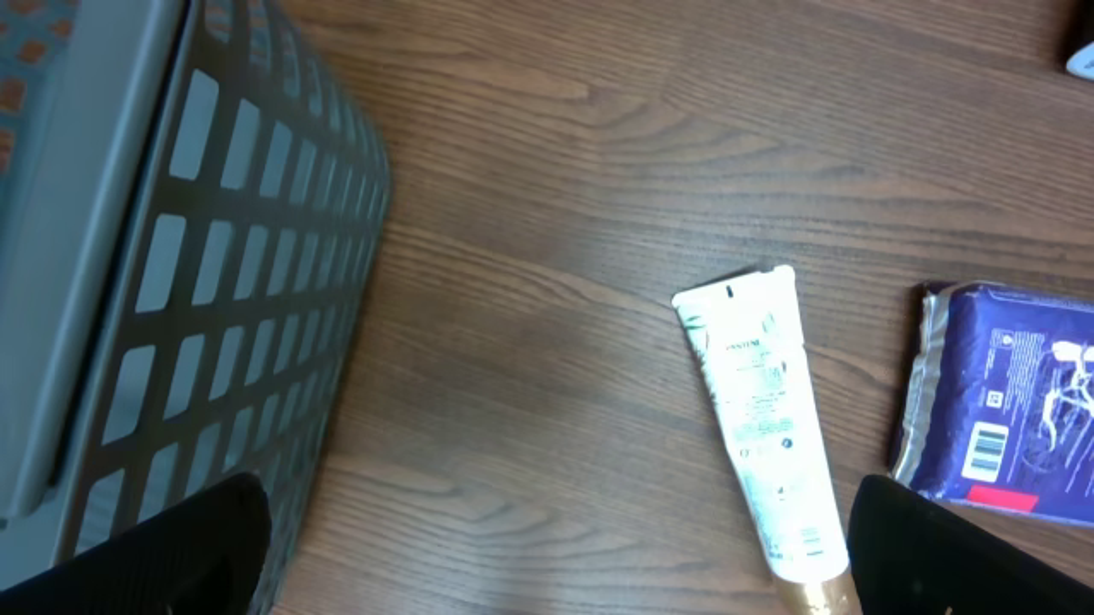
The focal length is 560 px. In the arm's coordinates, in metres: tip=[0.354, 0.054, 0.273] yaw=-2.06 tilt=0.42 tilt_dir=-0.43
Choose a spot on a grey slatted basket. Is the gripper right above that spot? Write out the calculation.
Grey slatted basket: at (204, 292)
Where the gripper would land: (560, 342)
Gap right in the picture: about -0.106 m
Gap up in the picture: about 0.035 m
Picture right, in the arm's axes = (cos(yaw), sin(yaw)) = (cos(-2.06), sin(-2.06)) = (-0.470, -0.883)
Picture up, in the arm's axes = (-sin(yaw), cos(yaw)) = (0.883, -0.470)
Move = gap right * picture right + gap up * picture up = -0.106 * (-0.470, -0.883) + 0.035 * (0.883, -0.470) = (0.081, 0.077) m
Target = tip + move = (0.354, 0.054) + (0.081, 0.077) = (0.435, 0.131) m
Distance to move = sqrt(0.081^2 + 0.077^2) = 0.112 m
Lined up (within 0.02 m)? 0.112 >= 0.02, so no
